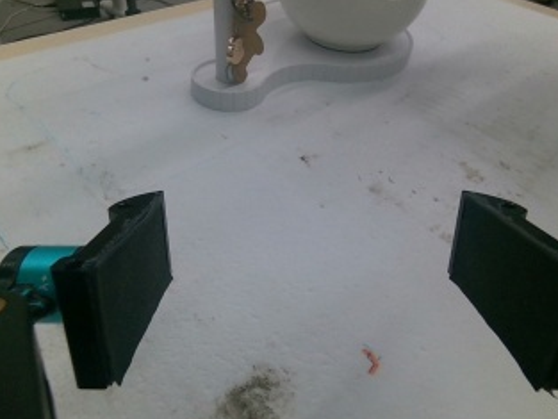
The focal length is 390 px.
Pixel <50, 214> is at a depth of 210 mm.
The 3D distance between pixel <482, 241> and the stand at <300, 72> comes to 273 mm.
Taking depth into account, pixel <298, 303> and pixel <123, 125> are 179 mm apart.
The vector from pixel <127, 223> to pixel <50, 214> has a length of 154 mm.
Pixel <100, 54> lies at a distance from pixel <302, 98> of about 185 mm.
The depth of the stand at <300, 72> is 334 mm.
